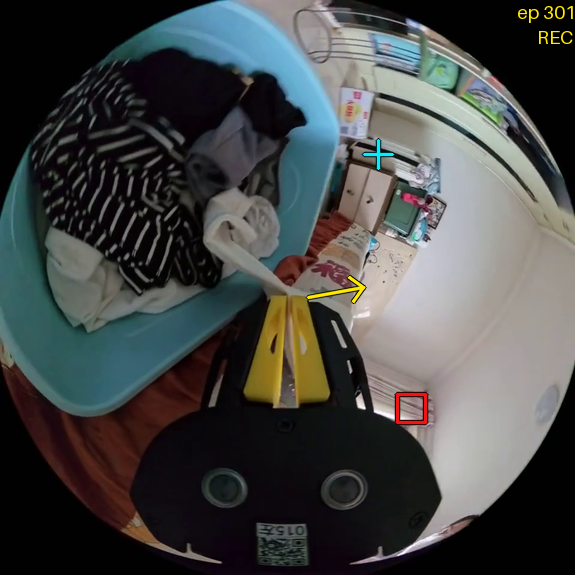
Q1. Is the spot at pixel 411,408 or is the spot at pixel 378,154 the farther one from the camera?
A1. spot at pixel 411,408

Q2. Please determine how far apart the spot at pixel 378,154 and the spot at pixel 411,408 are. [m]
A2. 3.48

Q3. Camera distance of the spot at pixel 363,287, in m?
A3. 2.16

